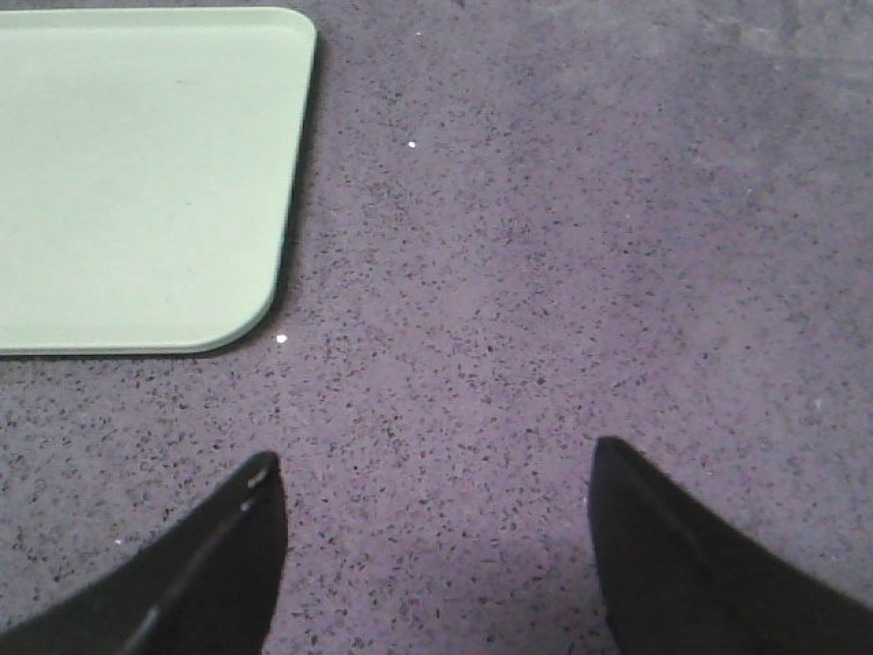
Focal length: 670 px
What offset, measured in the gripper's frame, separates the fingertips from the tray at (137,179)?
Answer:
left: 6.4 inches; up: 0.4 inches; forward: 10.5 inches
